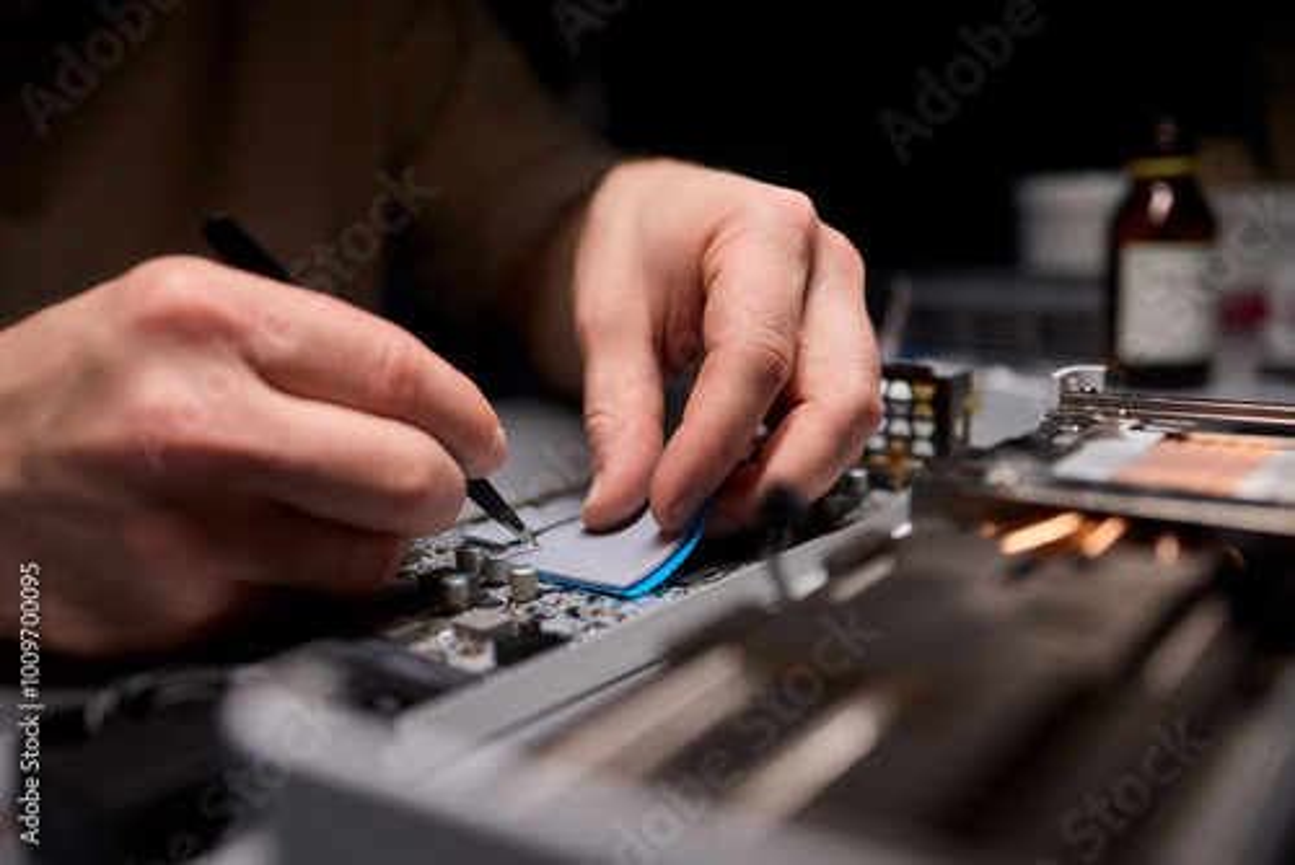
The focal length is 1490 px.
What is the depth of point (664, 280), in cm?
48.9
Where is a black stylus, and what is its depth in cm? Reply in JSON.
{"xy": [273, 270], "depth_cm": 40.3}
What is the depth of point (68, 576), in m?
0.35
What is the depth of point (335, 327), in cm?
34.2
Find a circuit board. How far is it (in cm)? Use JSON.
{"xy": [550, 604], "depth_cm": 36.3}
